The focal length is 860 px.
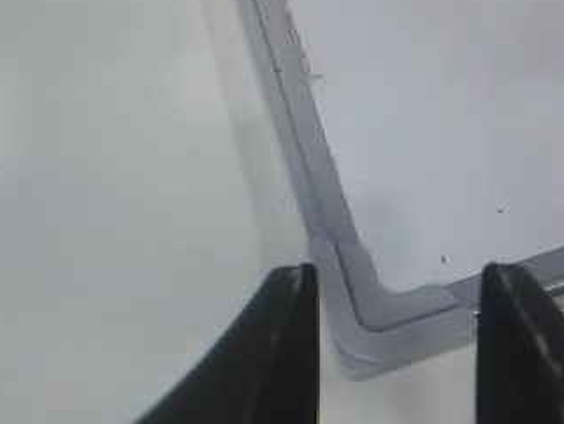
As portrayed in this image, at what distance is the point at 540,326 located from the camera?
0.10 metres

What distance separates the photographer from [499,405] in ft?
0.34

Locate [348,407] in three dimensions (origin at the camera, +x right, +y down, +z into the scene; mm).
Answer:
(22, 64, 295)

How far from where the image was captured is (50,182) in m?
0.34

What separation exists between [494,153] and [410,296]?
2.48 inches

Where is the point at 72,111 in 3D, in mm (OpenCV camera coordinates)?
(-82, -40, 351)

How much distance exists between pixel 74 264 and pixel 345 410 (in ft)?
0.36

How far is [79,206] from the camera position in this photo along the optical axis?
0.34 metres

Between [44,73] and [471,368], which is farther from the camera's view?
[44,73]

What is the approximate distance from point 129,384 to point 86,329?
0.082 feet

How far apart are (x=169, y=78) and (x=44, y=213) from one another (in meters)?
0.07

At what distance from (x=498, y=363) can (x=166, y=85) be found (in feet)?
0.87

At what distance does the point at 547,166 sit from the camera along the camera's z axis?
1.031 ft

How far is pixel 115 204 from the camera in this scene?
33.3 cm

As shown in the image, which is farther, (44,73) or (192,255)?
(44,73)

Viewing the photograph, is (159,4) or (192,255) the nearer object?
(192,255)

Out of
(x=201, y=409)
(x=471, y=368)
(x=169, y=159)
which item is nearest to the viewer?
(x=201, y=409)

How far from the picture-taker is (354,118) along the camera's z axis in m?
0.33

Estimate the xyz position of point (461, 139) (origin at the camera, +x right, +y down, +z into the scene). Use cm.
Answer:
(6.8, -2.7, 32.2)

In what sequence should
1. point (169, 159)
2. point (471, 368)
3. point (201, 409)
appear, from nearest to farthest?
point (201, 409) < point (471, 368) < point (169, 159)

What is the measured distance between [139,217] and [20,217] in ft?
0.14

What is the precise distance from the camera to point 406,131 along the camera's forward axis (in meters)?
0.33

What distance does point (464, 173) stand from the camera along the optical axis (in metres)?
0.32
